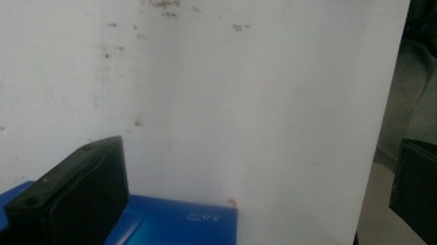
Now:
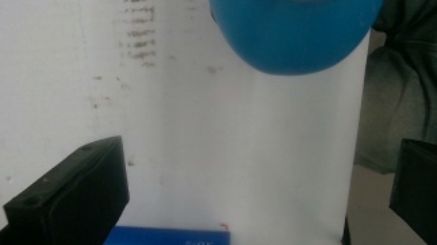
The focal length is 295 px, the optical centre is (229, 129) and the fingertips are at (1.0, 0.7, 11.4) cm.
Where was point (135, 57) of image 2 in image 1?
[157, 5]
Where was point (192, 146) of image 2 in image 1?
[207, 110]
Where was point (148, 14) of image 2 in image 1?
out of view
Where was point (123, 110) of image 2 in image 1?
[136, 63]
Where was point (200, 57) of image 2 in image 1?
[227, 12]
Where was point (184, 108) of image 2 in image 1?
[203, 67]
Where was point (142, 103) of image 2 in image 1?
[158, 57]
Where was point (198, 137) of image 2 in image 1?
[214, 100]
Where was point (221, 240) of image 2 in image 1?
[228, 216]
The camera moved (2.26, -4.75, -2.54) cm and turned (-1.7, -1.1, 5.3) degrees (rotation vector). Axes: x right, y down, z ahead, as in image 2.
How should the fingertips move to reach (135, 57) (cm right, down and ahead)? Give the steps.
Same point in image 1: (157, 5)
Lens distortion: small
Corrected for the turn = (157, 5) rotated by (1.7, 1.1, -5.3) degrees = (150, 2)
Shift in y = 2 - 57 = -55 px
Pixels from centre = 2 - 129 = -127 px
Depth = (focal length * move down - pixels from centre * move ahead) / shift = (295 * (-4.75) - (-127) * (-2.54)) / (-55) = (-1401.25 - 322.58) / (-55) = -1723.83 / (-55) = 31.3 cm
Right of the camera = (x - centre x) * depth / focal length = (135 - 229) * 31.3 / 295 = -10.0 cm
Down from the camera = (y - centre y) * depth / focal length = (57 - 129) * 31.3 / 295 = -7.6 cm
Offset = (right, down, depth) - fingertips = (-10.0, -7.6, 31.3) - (1.0, 0.7, 11.4) = (-11.0, -8.3, 19.9) cm
Between the fingers? no
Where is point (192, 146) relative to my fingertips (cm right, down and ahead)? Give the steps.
Same point in image 1: (207, 110)
Lens distortion: small
Corrected for the turn = (207, 110) rotated by (1.7, 1.1, -5.3) degrees = (211, 103)
Shift in y = 103 - 146 = -43 px
Pixels from centre = 103 - 129 = -26 px
Depth = (focal length * move down - pixels from centre * move ahead) / shift = (295 * (-4.75) - (-26) * (-2.54)) / (-43) = (-1401.25 - 66.04) / (-43) = -1467.29 / (-43) = 34.1 cm
Right of the camera: about -4.2 cm
Down from the camera: about 2.1 cm
Offset = (right, down, depth) - fingertips = (-4.2, 2.1, 34.1) - (1.0, 0.7, 11.4) = (-5.2, 1.4, 22.7) cm
Between the fingers? no
